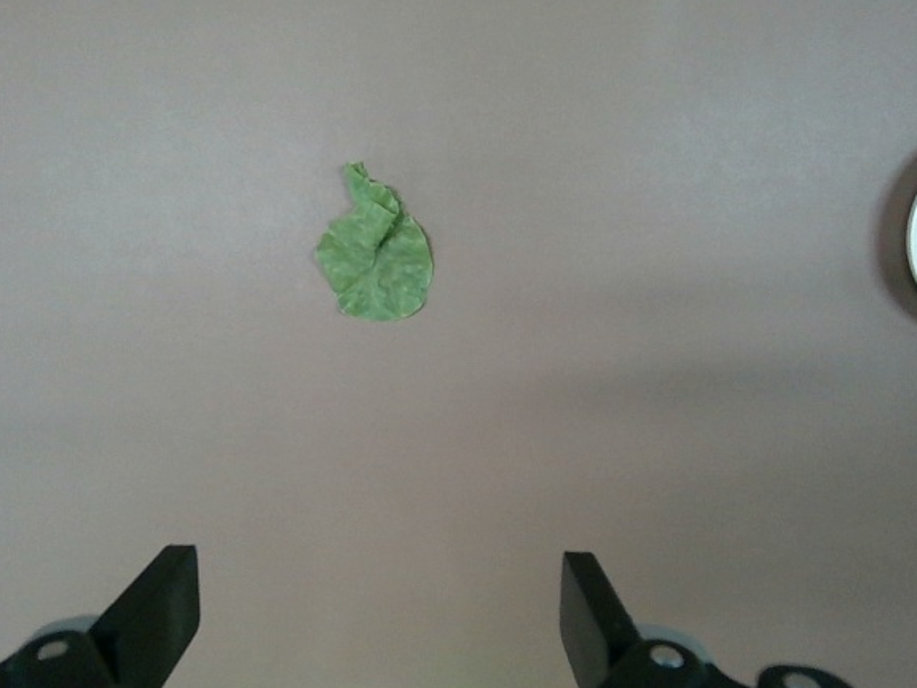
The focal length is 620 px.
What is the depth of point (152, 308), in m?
0.610
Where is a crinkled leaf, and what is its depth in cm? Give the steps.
Location: (373, 254)
Edge pixels: (356, 315), (398, 198)
Apparent span = √((398 - 356)² + (315 - 198)²) = 124 px
Real span ≈ 11.9 cm
Distance from the camera = focal length · real span / apparent span = 620 · 11.9 / 124 = 59.5 cm
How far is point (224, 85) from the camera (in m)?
0.568
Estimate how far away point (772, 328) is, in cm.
59.4
